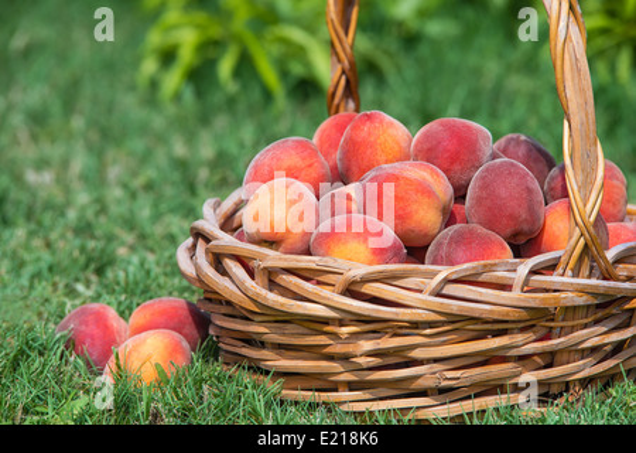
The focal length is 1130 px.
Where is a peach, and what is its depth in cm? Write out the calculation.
Pixel: (358, 241)
Opposite edges: (314, 234), (404, 248)
Size in the image = √((404 − 314)² + (248 − 234)²) = 91 px
Physical size ≈ 7.2 cm
Depth = focal length × physical size / size in the image = 1130 × 7.2 / 91 = 89.4 cm
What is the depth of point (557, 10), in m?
0.834
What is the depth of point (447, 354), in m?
0.834
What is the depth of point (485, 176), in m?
0.926
